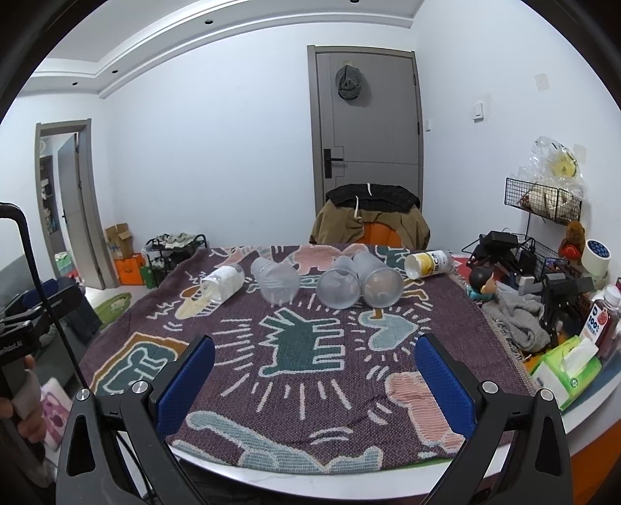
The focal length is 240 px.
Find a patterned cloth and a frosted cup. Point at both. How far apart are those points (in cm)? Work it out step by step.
Patterned cloth: at (309, 388), depth ≈ 30.0 cm
Frosted cup: at (380, 281), depth ≈ 44.6 cm
Offset in the image plane ≈ 19.3 cm
Depth offset = 44.6 - 30.0 = 14.6 cm
Total distance = √(offset in the image plane² + depth offset²) = √(19.3² + 14.6²) = 24.2 cm
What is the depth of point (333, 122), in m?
1.59
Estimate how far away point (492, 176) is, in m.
0.82
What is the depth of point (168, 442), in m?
0.20
